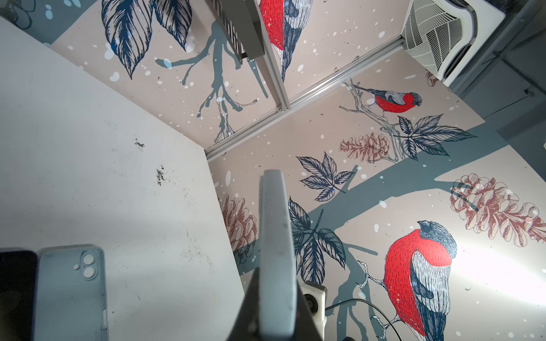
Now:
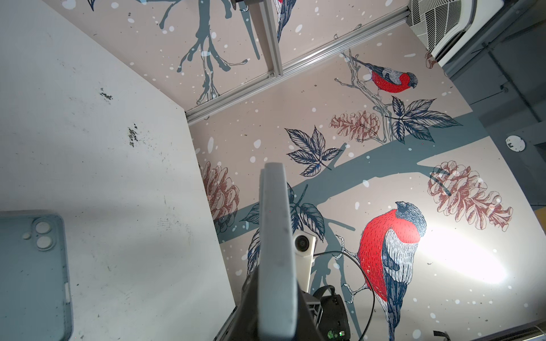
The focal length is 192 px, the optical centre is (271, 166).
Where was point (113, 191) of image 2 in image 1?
[144, 225]
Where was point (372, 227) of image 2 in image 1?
[396, 250]
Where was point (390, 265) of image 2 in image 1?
[422, 292]
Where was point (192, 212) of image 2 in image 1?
[213, 243]
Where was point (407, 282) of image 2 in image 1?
[445, 312]
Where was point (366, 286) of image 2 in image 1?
[398, 318]
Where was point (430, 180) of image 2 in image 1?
[452, 195]
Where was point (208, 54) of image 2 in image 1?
[223, 99]
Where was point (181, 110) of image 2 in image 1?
[201, 149]
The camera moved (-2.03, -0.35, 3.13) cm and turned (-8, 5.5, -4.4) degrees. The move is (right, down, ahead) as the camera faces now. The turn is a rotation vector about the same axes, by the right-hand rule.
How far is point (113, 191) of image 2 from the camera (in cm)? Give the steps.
Same point in image 1: (144, 225)
Lens distortion: small
Corrected for the turn = (144, 225) rotated by (8, -5.5, 4.4) degrees = (117, 189)
Parallax in x = 117 - 113 = 4 px, too small to triangulate
Depth by eye ≈ 36.0 cm
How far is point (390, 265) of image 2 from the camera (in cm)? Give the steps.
Same point in image 1: (422, 292)
Lens distortion: small, but non-square pixels can throw off triangulation
Depth by eye ≈ 60.7 cm
